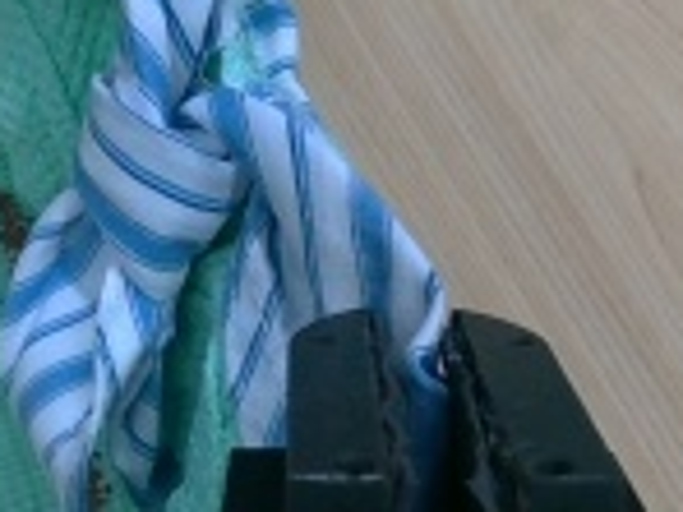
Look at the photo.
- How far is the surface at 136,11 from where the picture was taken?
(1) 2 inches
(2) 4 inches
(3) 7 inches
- 2
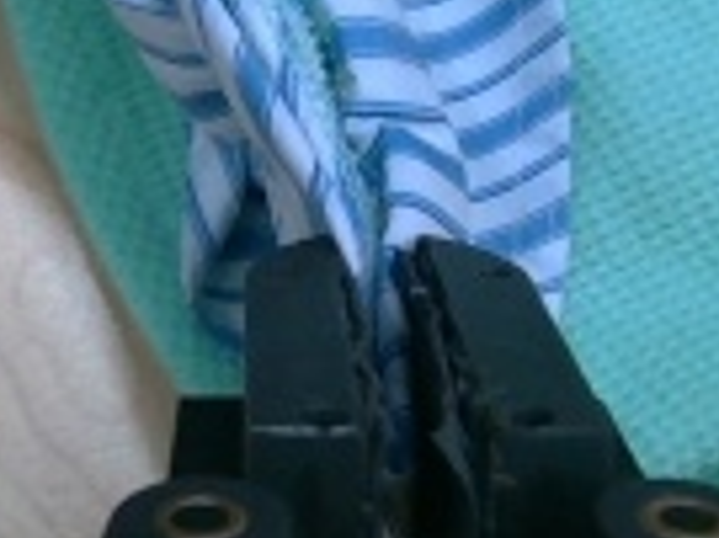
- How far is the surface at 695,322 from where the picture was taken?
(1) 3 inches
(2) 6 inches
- 2
